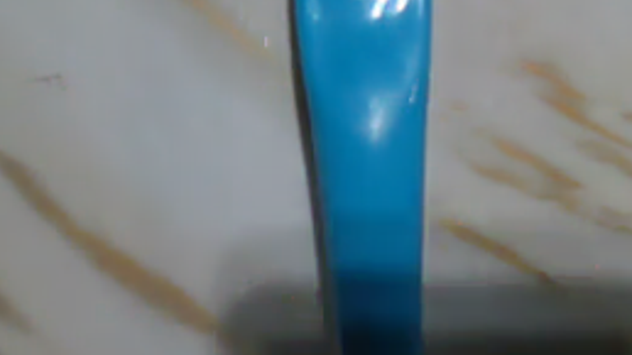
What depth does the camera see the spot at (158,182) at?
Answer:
0.251m
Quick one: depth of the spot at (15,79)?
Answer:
0.251m
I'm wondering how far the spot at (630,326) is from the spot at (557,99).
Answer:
0.052m
